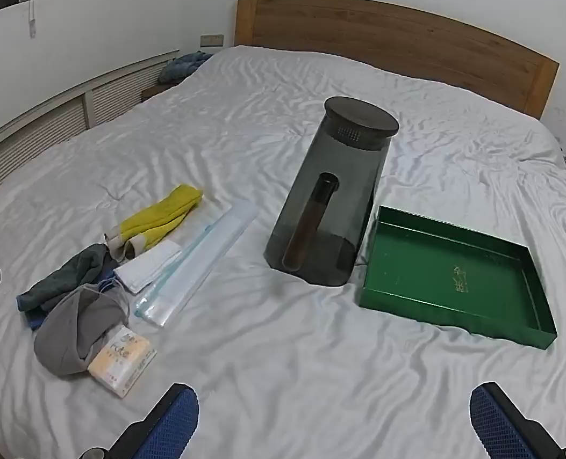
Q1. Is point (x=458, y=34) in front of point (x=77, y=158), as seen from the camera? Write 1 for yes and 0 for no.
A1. 0

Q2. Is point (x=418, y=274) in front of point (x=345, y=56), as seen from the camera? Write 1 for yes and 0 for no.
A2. 1

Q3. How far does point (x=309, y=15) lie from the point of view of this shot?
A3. Approximately 1.51 m

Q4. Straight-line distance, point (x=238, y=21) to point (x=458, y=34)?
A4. Approximately 1.15 m

